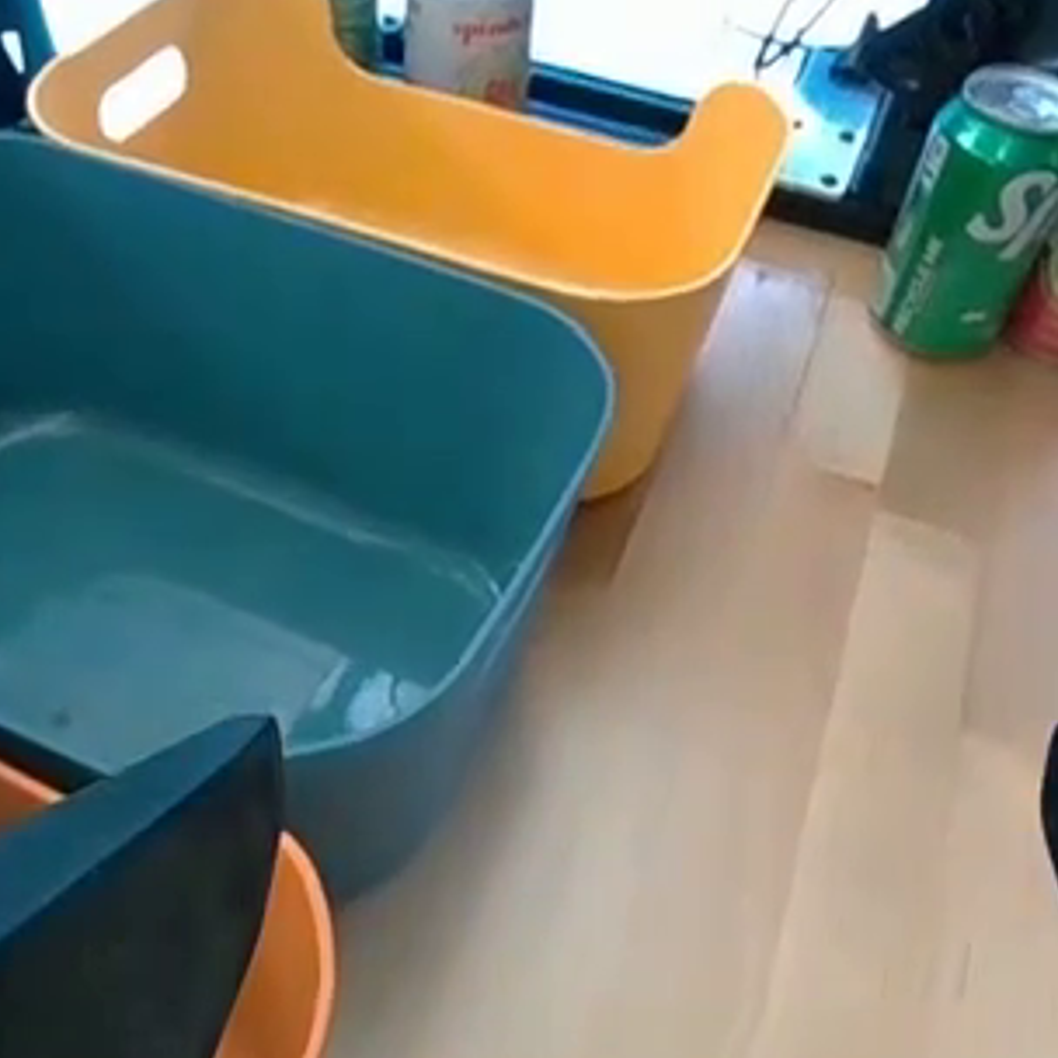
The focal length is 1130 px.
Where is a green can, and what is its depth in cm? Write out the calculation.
Pixel: (1007, 151)
Opposite edges: (913, 180), (1038, 242)
Span in the image = √((1038 − 913)² + (242 − 180)²) = 140 px
Real span ≈ 6.2 cm
Distance from the camera = focal length × real span / span in the image = 1130 × 6.2 / 140 = 50.0 cm
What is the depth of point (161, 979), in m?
0.08
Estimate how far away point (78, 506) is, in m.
0.45
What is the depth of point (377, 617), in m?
0.42
